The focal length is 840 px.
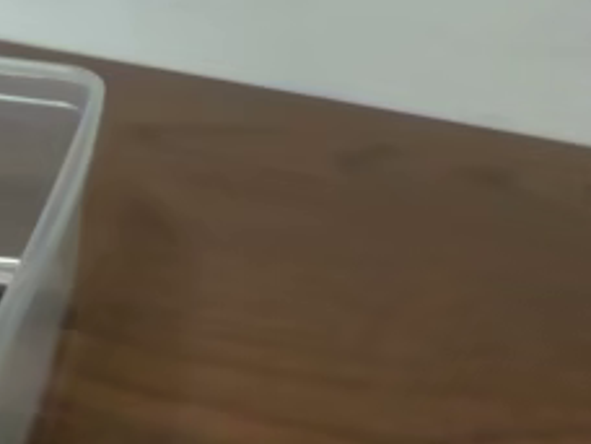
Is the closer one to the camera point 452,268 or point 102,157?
point 452,268

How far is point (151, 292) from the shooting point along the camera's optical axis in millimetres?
400

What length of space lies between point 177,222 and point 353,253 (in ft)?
0.315

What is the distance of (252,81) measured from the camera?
1.970 feet

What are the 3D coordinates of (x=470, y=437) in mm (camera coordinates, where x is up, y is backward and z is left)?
(-89, -347, -73)

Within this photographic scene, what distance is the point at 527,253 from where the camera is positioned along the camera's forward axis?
18.78 inches

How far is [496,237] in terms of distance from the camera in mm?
486

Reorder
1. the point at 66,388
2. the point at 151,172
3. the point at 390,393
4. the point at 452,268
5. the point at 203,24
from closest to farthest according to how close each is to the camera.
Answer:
the point at 66,388, the point at 390,393, the point at 452,268, the point at 151,172, the point at 203,24

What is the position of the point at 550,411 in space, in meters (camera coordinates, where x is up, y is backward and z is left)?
(-0.083, -0.366, -0.112)

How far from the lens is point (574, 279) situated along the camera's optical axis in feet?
1.507

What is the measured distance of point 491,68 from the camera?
0.575 meters

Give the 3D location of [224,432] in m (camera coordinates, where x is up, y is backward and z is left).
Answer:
(-0.082, -0.330, 0.027)

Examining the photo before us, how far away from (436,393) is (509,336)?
63 mm

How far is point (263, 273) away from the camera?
424mm

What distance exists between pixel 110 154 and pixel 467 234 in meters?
0.217

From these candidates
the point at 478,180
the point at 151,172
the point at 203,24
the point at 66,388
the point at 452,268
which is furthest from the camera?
the point at 203,24

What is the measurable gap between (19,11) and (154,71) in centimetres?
10.1

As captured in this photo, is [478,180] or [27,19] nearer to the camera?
[478,180]

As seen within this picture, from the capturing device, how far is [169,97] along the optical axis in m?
0.583

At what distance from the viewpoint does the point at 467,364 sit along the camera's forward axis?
0.386 m

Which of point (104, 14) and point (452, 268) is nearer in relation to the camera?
point (452, 268)

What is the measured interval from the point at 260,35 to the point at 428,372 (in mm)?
296
